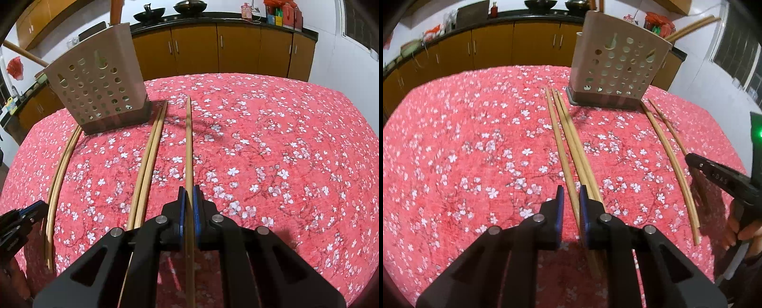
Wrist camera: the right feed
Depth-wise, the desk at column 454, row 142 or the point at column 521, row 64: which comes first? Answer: the desk at column 454, row 142
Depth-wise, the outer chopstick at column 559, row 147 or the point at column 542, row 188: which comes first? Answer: the point at column 542, row 188
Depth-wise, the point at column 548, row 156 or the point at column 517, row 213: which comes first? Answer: the point at column 517, row 213
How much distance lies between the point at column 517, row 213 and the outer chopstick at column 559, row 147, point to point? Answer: 83 mm
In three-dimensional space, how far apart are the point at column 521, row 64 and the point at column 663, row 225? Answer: 1400 mm
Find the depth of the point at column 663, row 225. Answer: 121 mm
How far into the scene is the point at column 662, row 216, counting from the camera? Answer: 128 mm
